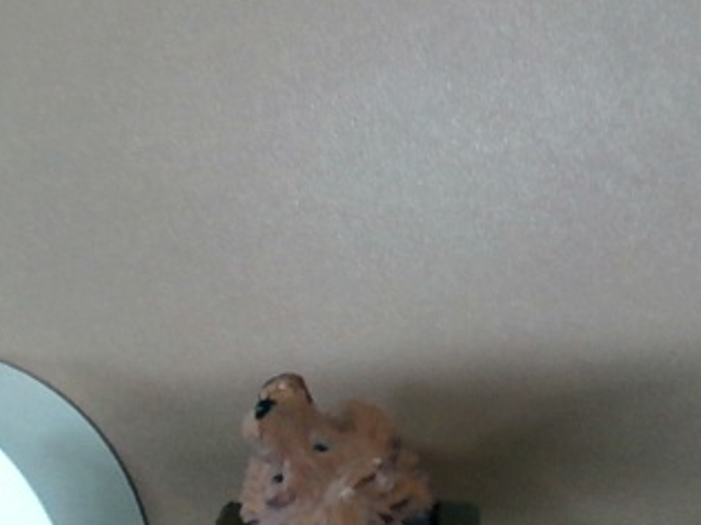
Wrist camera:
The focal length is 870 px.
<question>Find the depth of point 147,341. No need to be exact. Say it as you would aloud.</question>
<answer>twenty-two centimetres</answer>
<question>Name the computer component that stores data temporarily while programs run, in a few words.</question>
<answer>Random-access memory (RAM)</answer>
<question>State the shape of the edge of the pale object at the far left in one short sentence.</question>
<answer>Its edge is a smooth curve, like part of a circle.</answer>
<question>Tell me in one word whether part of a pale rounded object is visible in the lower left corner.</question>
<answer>Yes</answer>
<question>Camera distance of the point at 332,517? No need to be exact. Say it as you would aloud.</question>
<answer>fourteen centimetres</answer>
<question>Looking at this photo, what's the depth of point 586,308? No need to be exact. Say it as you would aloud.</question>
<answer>twenty centimetres</answer>
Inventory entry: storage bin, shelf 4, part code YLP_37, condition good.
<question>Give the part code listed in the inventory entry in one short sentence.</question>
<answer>The part code is YLP_37.</answer>
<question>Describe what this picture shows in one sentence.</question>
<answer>A brownish-orange, rough-textured object resembling an animal's head pokes up at the bottom edge in front of a plain greyish-beige surface, with part of a pale, curved object at the lower left.</answer>
